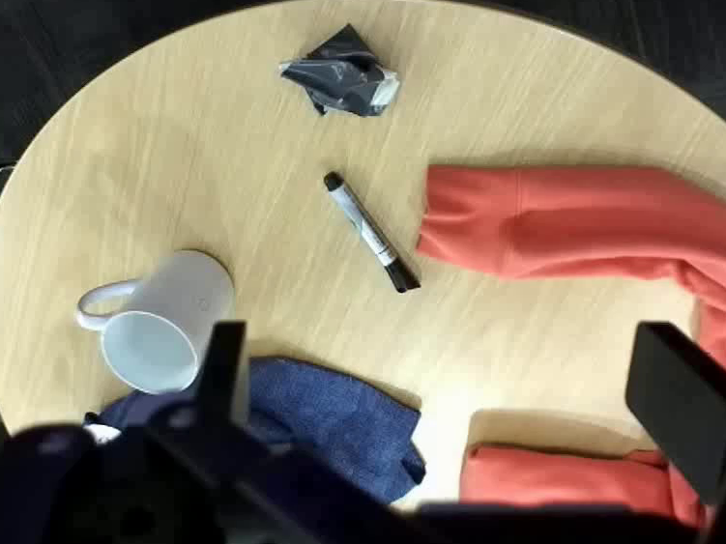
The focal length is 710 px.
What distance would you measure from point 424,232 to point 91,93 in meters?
0.32

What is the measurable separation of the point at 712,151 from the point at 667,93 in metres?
0.06

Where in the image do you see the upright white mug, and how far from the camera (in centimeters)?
[190,293], 63.5 centimeters

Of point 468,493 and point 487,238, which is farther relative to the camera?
point 468,493

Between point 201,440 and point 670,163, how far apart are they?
564 millimetres

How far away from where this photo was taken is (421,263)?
0.66 meters

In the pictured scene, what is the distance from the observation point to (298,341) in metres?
0.72

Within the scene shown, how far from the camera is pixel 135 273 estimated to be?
706mm

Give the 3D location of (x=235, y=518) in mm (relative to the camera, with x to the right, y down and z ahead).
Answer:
(-17, 33, 93)

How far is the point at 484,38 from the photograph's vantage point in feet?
1.83

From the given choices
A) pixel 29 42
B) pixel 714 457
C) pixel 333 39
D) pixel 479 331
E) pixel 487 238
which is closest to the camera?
pixel 714 457

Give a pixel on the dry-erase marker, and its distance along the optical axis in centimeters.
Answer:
(367, 228), 63.9 centimeters

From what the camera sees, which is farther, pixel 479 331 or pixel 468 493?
pixel 468 493

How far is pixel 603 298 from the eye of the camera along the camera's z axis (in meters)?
0.66

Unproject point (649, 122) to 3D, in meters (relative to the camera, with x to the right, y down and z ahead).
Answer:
(0.223, -0.118, 0.576)

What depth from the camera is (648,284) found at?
646 millimetres

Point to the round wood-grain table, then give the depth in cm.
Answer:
(201,149), 63.1 cm

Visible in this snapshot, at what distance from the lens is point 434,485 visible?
0.80 meters

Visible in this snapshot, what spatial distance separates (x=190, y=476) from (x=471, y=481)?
2.317 feet

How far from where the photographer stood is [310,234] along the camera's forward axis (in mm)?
660
